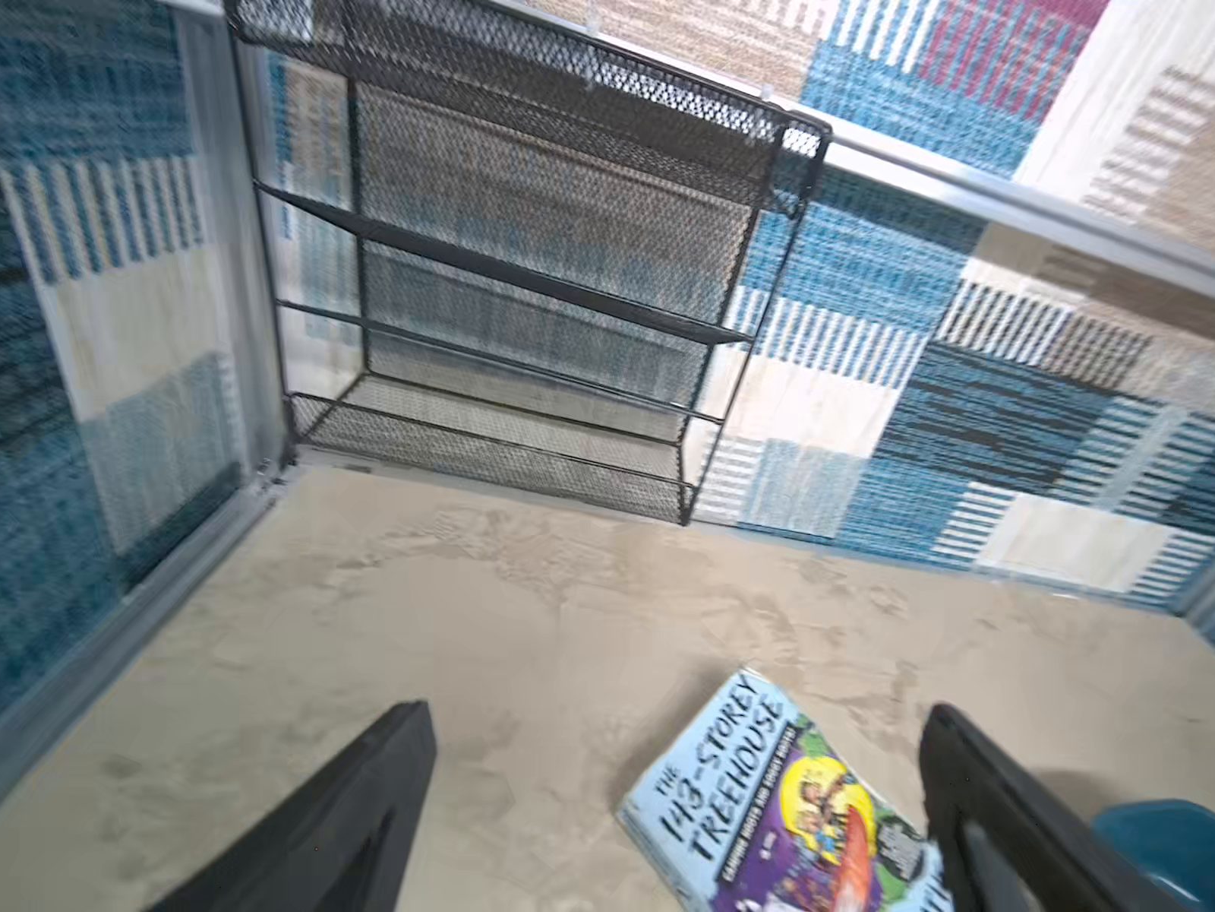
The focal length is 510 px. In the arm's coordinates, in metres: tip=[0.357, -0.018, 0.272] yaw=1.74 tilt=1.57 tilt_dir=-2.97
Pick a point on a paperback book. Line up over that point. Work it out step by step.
Paperback book: at (768, 796)
Where the gripper would land: below the picture
Gap right in the picture ≈ 0.127 m
Gap up in the picture ≈ 0.134 m
Picture right, in the arm's axes = (cos(yaw), sin(yaw)) = (cos(1.74), sin(1.74)) = (-0.168, 0.986)
Picture up, in the arm's axes = (-sin(yaw), cos(yaw)) = (-0.986, -0.168)
Move = gap right × picture right + gap up × picture up = 0.127 × (-0.168, 0.986) + 0.134 × (-0.986, -0.168) = (-0.153, 0.103) m
Target = tip + move = (0.357, -0.018) + (-0.153, 0.103) = (0.204, 0.085) m
Distance to move = √((-0.153)² + 0.103²) = 0.184 m
Lined up already (within 0.02 m)? 0.184 ≥ 0.02, so no
